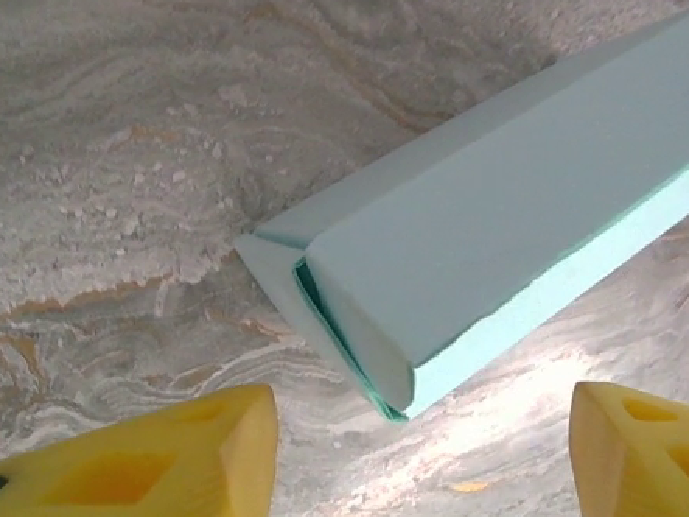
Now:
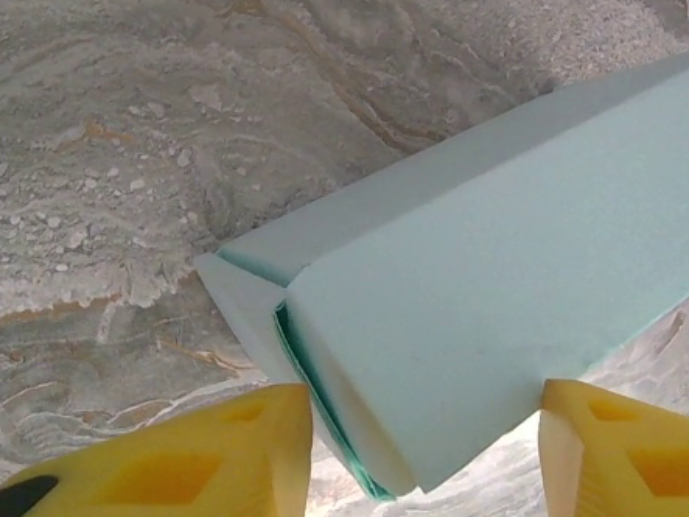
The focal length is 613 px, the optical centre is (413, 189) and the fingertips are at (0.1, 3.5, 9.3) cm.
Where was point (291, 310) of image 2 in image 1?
[311, 267]
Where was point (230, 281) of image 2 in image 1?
[261, 250]
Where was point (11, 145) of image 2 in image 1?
[71, 149]
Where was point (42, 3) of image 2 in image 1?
[87, 26]
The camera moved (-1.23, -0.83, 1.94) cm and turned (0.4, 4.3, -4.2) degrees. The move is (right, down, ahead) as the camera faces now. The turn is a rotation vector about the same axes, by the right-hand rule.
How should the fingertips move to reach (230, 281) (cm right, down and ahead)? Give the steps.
Match in image 1: (261, 250)
Lens distortion: small
Corrected for the turn = (261, 250) rotated by (-0.4, -4.3, 4.2) degrees = (207, 242)
Parallax in y = 242 − 281 = -39 px
Pixels from centre = 242 − 189 = 53 px
Depth = (focal length × move down − pixels from centre × move ahead) / parallax = (613 × (-0.83) − 53 × 1.94) / (-39) = (-508.79 − 102.82) / (-39) = -611.61 / (-39) = 15.7 cm
Right of the camera = (x − centre x) × depth / focal length = (230 − 413) × 15.7 / 613 = -4.7 cm
Down from the camera = (y − centre y) × depth / focal length = (281 − 189) × 15.7 / 613 = 2.4 cm
Offset = (right, down, depth) − fingertips = (-4.7, 2.4, 15.7) − (0.1, 3.5, 9.3) = (-4.8, -1.1, 6.4) cm
Between the fingers? no
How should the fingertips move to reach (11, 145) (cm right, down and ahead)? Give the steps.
Match in image 1: (71, 149)
Lens distortion: small
Corrected for the turn = (71, 149) rotated by (-0.4, -4.3, 4.2) degrees = (12, 124)
Parallax in y = 124 − 145 = -21 px
Pixels from centre = 124 − 189 = -65 px
Depth = (focal length × move down − pixels from centre × move ahead) / parallax = (613 × (-0.83) − (-65) × 1.94) / (-21) = (-508.79 − (-126.1)) / (-21) = -382.69 / (-21) = 18.2 cm
Right of the camera ≈ -12.1 cm
Down from the camera ≈ -1.3 cm
Offset = (right, down, depth) − fingertips = (-12.1, -1.3, 18.2) − (0.1, 3.5, 9.3) = (-12.2, -4.8, 8.9) cm
Between the fingers? no
